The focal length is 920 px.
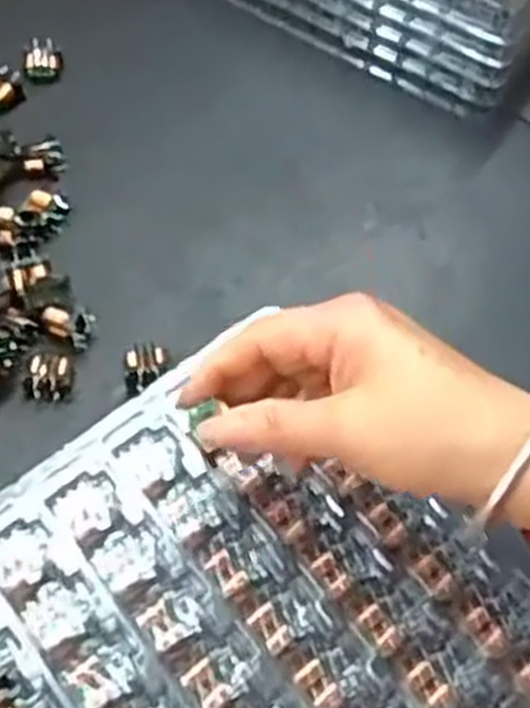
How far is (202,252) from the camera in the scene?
473 mm

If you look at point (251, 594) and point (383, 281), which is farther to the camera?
point (383, 281)

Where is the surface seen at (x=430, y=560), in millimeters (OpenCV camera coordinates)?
(68, 84, 386)

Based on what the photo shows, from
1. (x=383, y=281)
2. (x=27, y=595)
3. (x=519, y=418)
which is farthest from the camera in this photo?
(x=383, y=281)

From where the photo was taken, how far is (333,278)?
0.471 m

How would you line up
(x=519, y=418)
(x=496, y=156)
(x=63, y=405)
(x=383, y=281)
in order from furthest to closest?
(x=496, y=156)
(x=383, y=281)
(x=63, y=405)
(x=519, y=418)

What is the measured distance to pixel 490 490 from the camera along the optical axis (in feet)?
1.015

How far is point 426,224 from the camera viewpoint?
49.8 centimetres

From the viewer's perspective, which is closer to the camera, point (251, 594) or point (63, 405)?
point (251, 594)

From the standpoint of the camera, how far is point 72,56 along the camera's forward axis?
52.7 centimetres

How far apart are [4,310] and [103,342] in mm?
49

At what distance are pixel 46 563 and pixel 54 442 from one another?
0.210ft

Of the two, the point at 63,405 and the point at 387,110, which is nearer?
the point at 63,405

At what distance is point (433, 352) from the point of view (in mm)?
316

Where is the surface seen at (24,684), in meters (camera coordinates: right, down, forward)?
(-0.087, 0.119, 0.348)

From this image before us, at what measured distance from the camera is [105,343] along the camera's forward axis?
0.446 meters

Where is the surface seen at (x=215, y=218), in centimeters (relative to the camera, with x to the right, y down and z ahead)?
(-2.6, -7.2, 48.2)

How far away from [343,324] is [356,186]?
0.206m

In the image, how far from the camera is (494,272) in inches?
19.20

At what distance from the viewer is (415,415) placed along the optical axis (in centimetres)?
31.1

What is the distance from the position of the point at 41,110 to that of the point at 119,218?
89 mm

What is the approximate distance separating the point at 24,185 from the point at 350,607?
0.899 feet

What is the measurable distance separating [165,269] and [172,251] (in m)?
0.011
